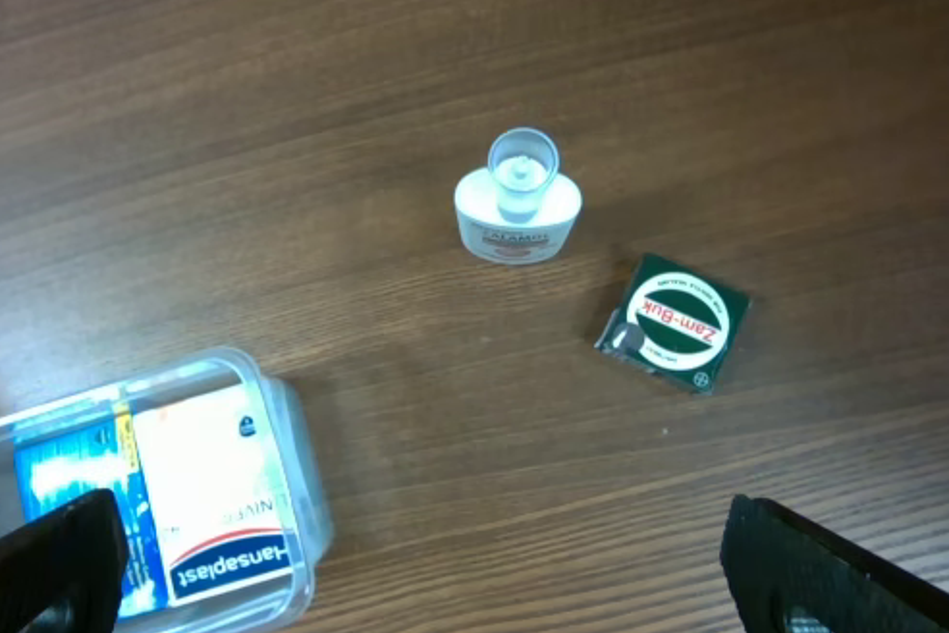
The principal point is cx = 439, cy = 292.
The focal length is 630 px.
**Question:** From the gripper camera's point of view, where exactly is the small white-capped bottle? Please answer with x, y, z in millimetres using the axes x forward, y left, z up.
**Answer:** 285, -34, 43

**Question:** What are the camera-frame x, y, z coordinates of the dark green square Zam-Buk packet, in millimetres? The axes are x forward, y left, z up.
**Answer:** 357, -134, -17

